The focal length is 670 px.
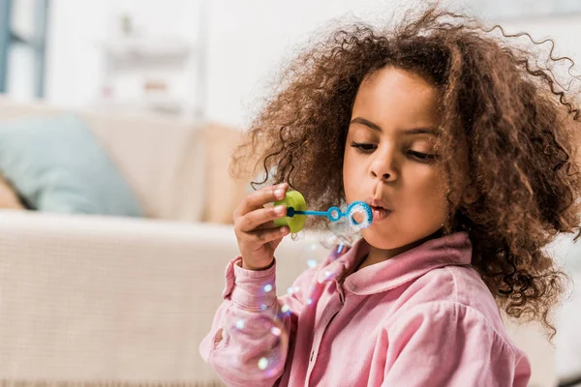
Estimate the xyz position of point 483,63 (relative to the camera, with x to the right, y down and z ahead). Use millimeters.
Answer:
(192, -129, 660)

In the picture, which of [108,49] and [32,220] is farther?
[108,49]

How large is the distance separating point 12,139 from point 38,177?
0.44 feet

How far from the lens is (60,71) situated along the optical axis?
12.1 ft

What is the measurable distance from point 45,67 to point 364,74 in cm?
331

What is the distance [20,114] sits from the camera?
6.28ft

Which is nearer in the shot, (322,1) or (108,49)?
(322,1)

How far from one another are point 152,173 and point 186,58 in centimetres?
158

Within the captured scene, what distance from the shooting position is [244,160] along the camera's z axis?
35.8 inches

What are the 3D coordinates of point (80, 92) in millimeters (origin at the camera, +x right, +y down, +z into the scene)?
(-1168, -564, 3707)

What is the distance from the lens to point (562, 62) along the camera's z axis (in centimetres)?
82

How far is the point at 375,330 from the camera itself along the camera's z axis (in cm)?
68

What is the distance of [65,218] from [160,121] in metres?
0.94

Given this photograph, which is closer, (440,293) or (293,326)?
(440,293)

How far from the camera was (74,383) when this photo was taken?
1150mm

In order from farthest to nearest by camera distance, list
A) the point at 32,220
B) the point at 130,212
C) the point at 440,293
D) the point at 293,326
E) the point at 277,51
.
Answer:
the point at 277,51
the point at 130,212
the point at 32,220
the point at 293,326
the point at 440,293

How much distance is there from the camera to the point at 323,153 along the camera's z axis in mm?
830

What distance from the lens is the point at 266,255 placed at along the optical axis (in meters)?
0.74

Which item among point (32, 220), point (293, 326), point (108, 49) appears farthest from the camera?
point (108, 49)

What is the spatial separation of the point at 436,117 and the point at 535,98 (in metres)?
0.12

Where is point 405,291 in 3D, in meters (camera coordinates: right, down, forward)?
(0.12, 0.10, 0.68)

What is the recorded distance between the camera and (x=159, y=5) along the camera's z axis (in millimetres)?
3604

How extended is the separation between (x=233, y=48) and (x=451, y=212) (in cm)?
275
